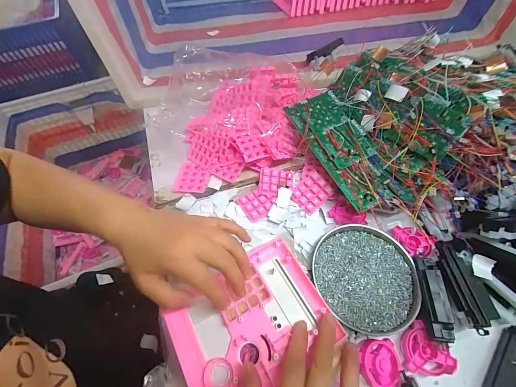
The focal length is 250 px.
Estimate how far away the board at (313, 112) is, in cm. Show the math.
Opposite edges: (293, 124), (342, 104)
Real size: about 9.0 cm
Size in pixels = sqrt((342 - 293)^2 + (124 - 104)^2) = 53 px
Distance from the camera = focal length * real size / size in pixels = 250 * 9.0 / 53 = 42.5 cm
